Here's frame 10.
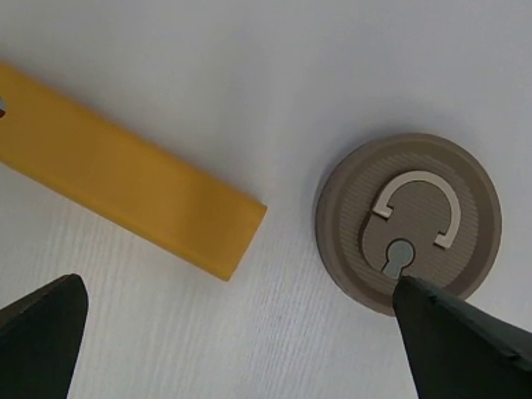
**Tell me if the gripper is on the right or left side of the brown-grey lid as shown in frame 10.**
left

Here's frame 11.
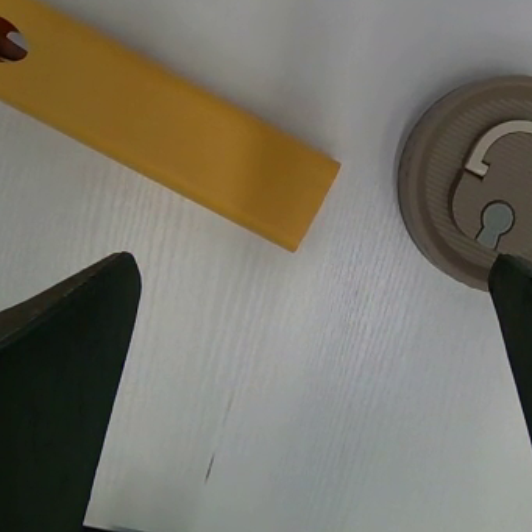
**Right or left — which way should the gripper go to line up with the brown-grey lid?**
right

